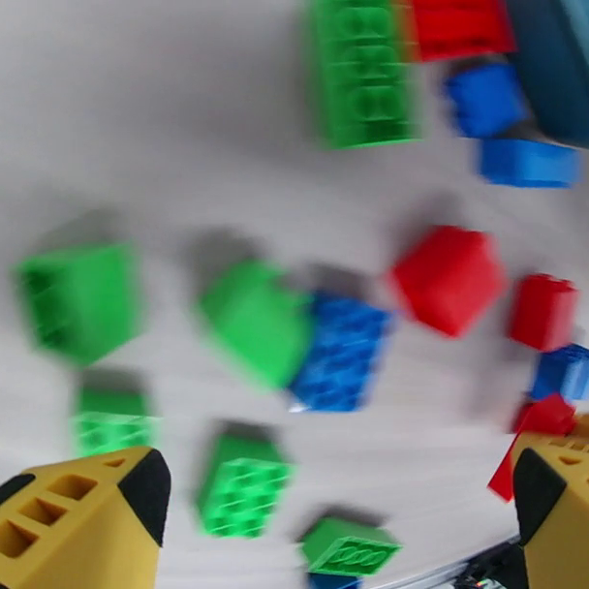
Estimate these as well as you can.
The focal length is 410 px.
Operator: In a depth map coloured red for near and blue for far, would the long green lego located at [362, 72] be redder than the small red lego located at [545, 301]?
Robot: yes
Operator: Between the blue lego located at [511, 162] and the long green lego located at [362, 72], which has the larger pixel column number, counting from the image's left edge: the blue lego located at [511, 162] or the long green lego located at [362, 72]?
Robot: the blue lego
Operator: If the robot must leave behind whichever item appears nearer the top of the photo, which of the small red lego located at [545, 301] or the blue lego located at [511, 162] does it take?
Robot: the small red lego
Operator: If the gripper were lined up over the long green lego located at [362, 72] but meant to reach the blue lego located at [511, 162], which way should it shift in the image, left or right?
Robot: right
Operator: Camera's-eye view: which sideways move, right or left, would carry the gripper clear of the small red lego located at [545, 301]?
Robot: left
